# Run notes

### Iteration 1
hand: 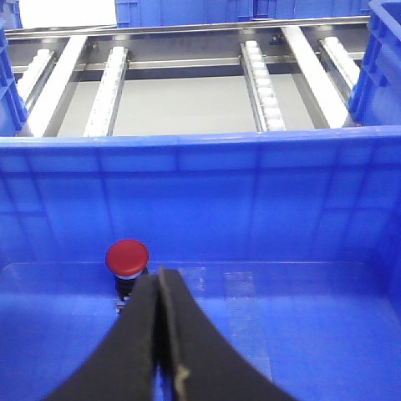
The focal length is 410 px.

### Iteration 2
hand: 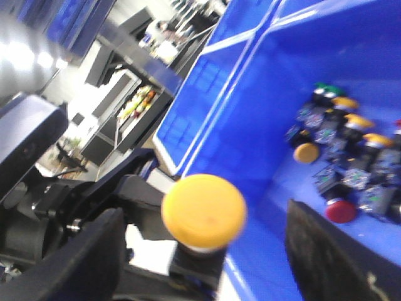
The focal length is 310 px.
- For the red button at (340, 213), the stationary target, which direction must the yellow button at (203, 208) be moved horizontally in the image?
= right
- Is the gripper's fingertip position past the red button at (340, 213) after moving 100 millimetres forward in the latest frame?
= no
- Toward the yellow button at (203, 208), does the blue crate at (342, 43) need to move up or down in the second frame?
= down
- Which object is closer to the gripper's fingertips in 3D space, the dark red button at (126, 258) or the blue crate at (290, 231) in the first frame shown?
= dark red button
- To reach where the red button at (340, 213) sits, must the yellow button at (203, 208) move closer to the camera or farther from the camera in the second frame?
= farther
